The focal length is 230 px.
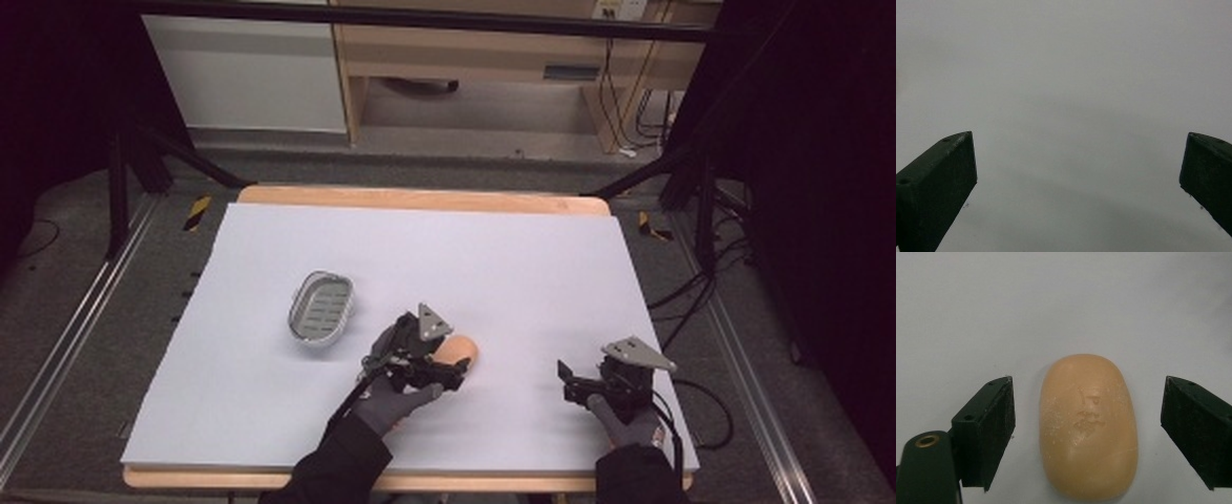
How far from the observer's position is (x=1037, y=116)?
165 millimetres

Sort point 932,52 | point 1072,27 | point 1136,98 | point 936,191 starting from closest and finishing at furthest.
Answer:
point 936,191
point 1136,98
point 932,52
point 1072,27

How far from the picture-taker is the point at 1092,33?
23.8cm

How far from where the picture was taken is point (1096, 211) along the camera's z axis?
0.12 meters

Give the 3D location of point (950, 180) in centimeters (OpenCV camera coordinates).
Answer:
(-3.5, 1.7, 7.0)

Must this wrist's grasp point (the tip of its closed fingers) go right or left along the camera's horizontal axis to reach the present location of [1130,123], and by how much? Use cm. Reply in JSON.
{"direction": "right", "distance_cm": 4.2}

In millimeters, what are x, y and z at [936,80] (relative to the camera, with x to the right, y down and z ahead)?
(-105, -38, 185)

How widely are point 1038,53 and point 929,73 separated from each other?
9.7 cm

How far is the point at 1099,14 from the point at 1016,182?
0.22m

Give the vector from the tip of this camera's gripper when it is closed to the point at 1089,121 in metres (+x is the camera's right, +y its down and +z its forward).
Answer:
(0.013, -0.010, 0.051)

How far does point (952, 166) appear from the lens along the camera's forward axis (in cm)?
7.1

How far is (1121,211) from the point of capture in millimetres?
125

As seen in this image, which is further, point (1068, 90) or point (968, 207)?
point (1068, 90)

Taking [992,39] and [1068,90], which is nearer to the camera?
[1068,90]

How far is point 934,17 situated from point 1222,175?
0.29 metres

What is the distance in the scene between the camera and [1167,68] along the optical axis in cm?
20.5

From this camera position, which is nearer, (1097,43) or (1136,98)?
(1136,98)

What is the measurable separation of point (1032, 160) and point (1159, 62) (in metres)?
0.15

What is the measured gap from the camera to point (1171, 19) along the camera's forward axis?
0.26 m

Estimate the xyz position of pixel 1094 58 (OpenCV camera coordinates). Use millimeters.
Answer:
(27, -62, 211)

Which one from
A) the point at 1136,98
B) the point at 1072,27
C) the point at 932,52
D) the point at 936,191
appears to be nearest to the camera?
the point at 936,191

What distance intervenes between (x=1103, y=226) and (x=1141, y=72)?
0.449ft

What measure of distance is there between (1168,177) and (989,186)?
0.349 ft

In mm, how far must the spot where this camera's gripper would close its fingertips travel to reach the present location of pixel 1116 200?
46

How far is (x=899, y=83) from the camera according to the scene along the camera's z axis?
0.18 metres

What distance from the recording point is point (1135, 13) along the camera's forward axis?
268mm

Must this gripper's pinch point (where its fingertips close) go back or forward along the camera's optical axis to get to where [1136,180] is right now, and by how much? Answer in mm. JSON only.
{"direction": "forward", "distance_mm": 24}
